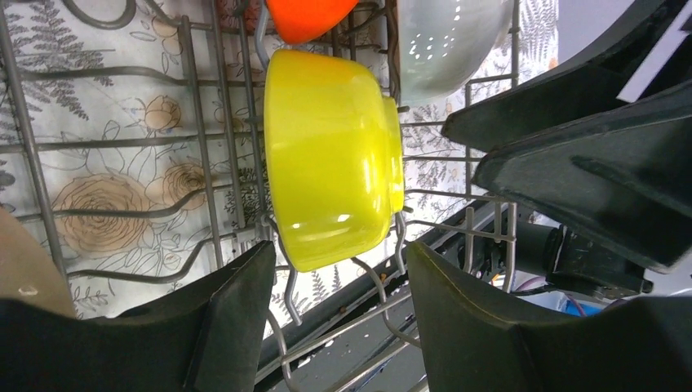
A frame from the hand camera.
Which of the lime-yellow bowl at column 332, row 132 and the white bowl at column 450, row 28 is the camera farther from? Use a full sentence. Of the pair the lime-yellow bowl at column 332, row 132 and the white bowl at column 450, row 28, the one farther out is the white bowl.
How far does the lime-yellow bowl at column 332, row 132 extend at its longest? Use a full sentence. At full length, the lime-yellow bowl at column 332, row 132 measures close to 91 mm.
